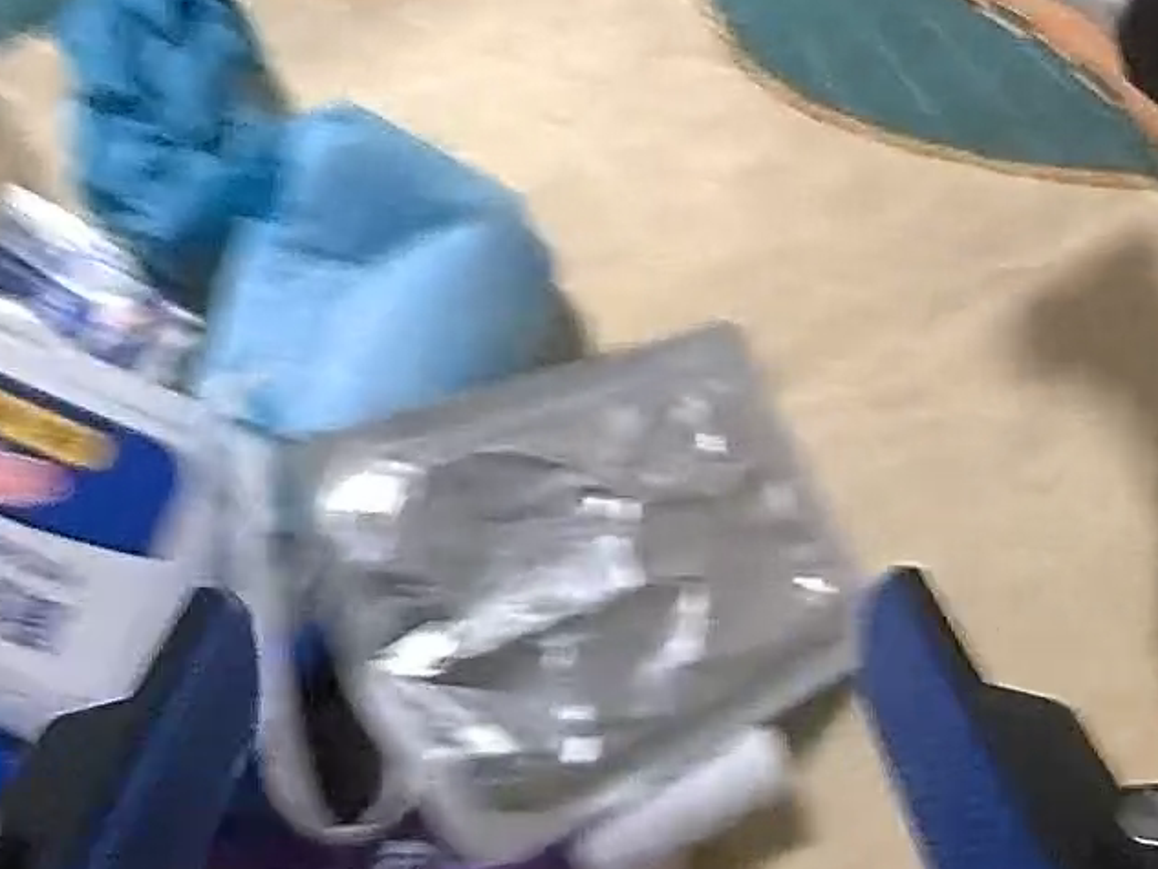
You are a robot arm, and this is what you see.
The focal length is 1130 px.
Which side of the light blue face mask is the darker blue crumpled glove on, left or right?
left

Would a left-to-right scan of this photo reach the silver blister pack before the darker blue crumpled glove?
no

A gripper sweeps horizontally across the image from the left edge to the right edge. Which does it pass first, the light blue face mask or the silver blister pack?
the light blue face mask

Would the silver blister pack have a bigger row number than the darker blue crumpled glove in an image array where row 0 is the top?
yes

